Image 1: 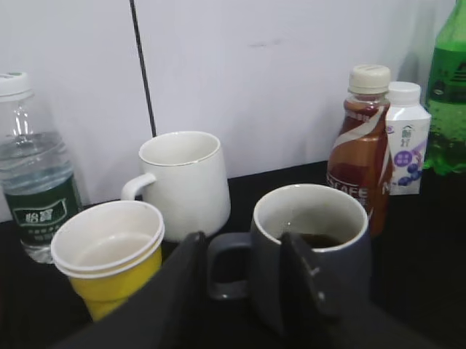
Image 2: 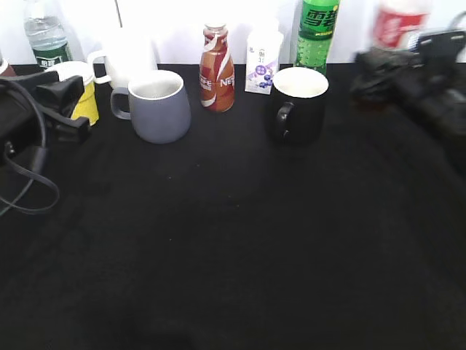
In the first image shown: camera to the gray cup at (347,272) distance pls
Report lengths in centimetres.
22.3 cm

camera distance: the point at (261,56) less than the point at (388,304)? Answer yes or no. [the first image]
No

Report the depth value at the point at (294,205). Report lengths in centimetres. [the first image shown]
28.2 cm

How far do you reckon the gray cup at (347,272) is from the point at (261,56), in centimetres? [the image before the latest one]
27.5 cm

